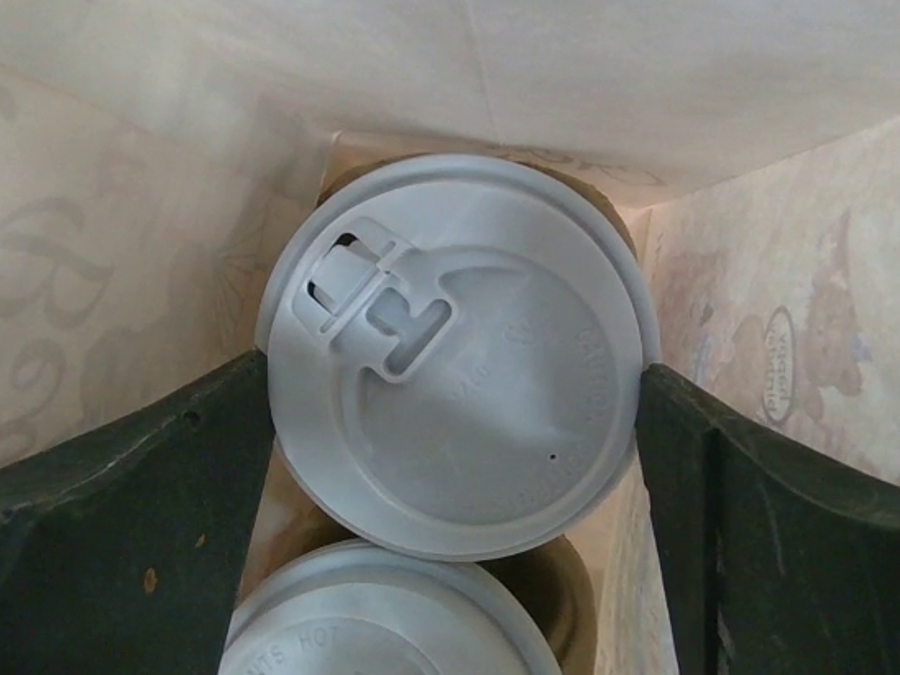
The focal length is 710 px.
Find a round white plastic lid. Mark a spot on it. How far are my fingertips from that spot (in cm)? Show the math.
Where the fingertips would meet: at (454, 375), depth ≈ 14.9 cm
Round white plastic lid: at (457, 327), depth ≈ 14.2 cm
Forward = object depth − fingertip depth = 14.2 − 14.9 = -0.7 cm
Right of the fingertips ≈ 0.1 cm
Down from the fingertips ≈ -1.0 cm
Total distance = √(forward² + right² + down²) = √((-0.7)² + 0.1² + (-1.0)²) = 1.2 cm
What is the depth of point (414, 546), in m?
0.14
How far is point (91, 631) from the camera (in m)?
0.08
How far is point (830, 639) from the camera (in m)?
0.07
